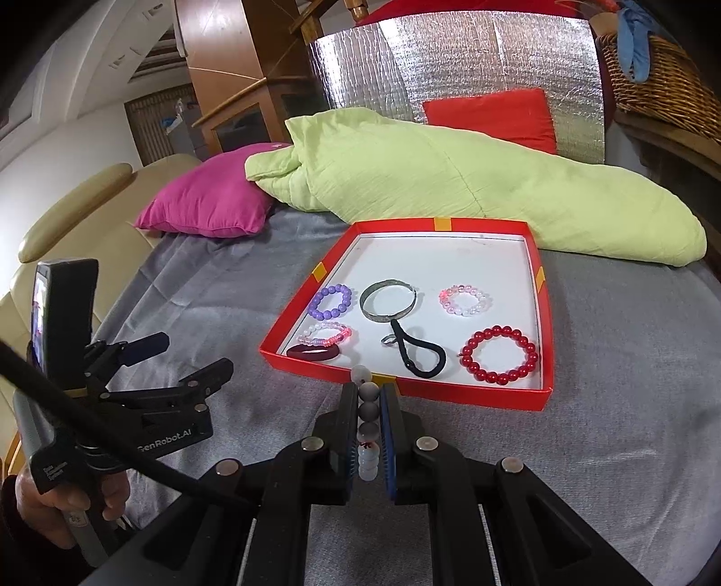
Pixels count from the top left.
the surface at 367,422 depth (millimeters) = 118
the surface at 395,523 depth estimate (millimeters) = 140
3D dist the surface at 216,263 to the surface at 535,248 (millimeters) = 606
the surface at 333,374 or the surface at 435,219 farther away = surface at 435,219
the surface at 535,248 observed depth (millimeters) = 266
the surface at 216,263 distance from lens (millimeters) = 554
estimated depth of the surface at 295,89 (millimeters) = 722
